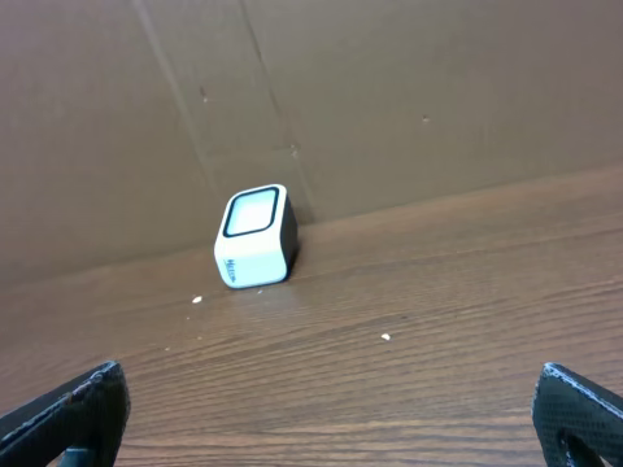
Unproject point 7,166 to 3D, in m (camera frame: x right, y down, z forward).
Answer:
(-0.518, -0.114, 0.733)

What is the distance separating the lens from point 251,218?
551 mm

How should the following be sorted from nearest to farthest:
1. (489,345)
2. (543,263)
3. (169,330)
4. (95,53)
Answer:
(489,345) → (543,263) → (169,330) → (95,53)

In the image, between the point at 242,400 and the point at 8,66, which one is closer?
the point at 242,400

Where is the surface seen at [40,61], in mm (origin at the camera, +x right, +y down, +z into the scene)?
(-397, -253, 629)

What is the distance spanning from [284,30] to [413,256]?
0.33 meters

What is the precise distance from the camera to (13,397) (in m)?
0.48

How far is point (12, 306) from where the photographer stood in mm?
742

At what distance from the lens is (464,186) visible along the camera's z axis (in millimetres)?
601

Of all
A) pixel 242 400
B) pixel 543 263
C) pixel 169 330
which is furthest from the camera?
pixel 169 330

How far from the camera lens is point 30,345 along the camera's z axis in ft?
1.92

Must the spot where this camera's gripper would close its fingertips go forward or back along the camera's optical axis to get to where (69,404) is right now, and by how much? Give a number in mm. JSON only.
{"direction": "back", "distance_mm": 18}

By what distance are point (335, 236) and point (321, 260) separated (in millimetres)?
61

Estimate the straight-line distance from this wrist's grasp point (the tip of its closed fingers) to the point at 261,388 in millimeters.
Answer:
299

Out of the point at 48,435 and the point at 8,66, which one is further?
the point at 8,66

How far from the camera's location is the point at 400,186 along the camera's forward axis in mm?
620

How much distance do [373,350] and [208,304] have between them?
0.815 ft

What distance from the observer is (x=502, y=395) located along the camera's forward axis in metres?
0.29

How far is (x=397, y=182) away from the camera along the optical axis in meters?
0.62

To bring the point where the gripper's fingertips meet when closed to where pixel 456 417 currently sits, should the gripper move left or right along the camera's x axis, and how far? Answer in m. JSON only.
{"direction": "right", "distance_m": 0.097}

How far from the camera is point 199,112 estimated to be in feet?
2.04

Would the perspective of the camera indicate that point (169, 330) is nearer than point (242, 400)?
No

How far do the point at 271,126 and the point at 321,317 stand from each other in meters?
0.31

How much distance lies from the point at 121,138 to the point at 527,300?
61.1 centimetres

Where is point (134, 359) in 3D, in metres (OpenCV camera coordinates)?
(-0.197, 0.141, 0.476)

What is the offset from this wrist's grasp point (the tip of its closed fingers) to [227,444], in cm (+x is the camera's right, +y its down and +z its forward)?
(-6.8, 12.9, 23.3)

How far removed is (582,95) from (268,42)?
0.41 meters
